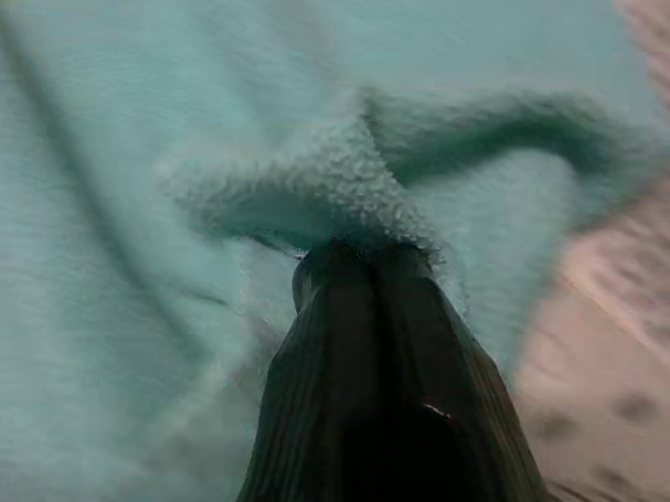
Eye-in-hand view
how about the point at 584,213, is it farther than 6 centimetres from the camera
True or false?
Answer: True.
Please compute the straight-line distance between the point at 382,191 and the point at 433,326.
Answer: 2.9 centimetres.
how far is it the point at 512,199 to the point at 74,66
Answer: 11.0 centimetres.
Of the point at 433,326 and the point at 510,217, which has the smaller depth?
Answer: The point at 433,326.
